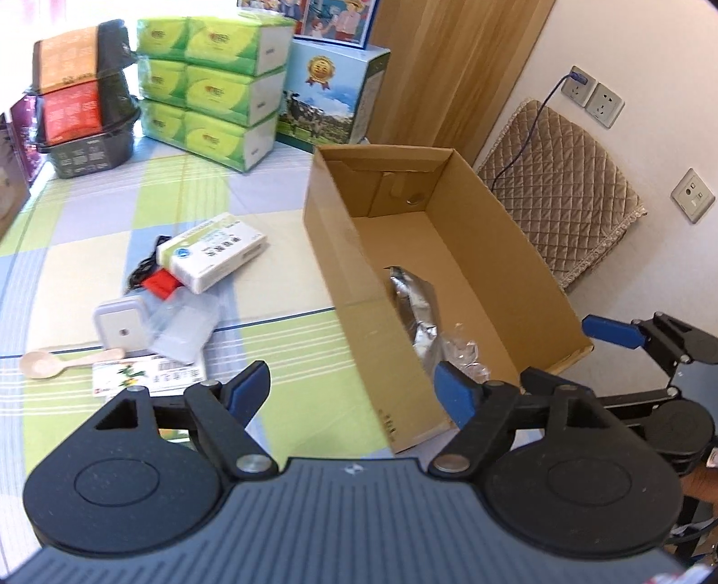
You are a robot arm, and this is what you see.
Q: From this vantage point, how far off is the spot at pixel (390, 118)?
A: Approx. 28.3in.
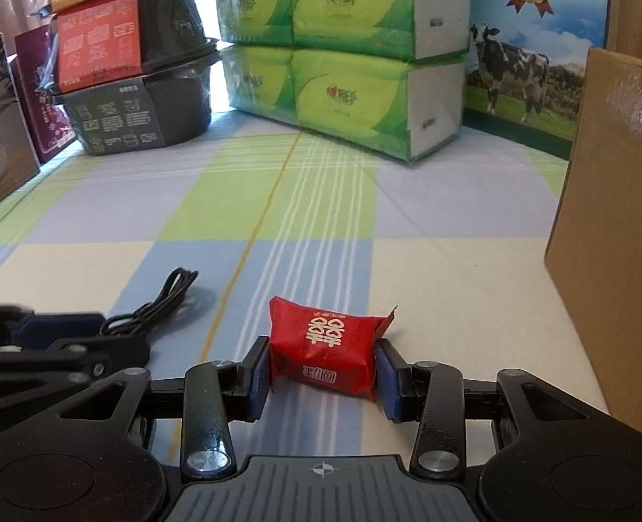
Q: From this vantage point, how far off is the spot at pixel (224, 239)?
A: Approx. 9.8in.
